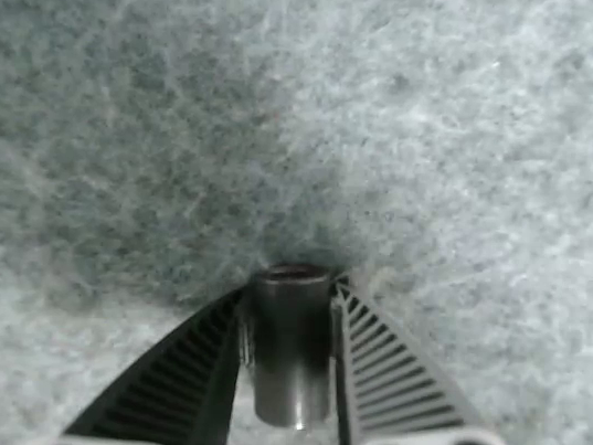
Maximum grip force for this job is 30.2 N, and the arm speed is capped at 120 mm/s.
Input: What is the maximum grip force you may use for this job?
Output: The maximum grip force is 30.2 N.
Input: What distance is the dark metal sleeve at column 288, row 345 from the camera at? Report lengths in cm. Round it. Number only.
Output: 11
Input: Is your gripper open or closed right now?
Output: Closed around an object
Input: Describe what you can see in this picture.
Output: Two dark, ribbed gripper fingers hold a shiny, dark metallic cylinder above a mottled grey, felt-like surface.
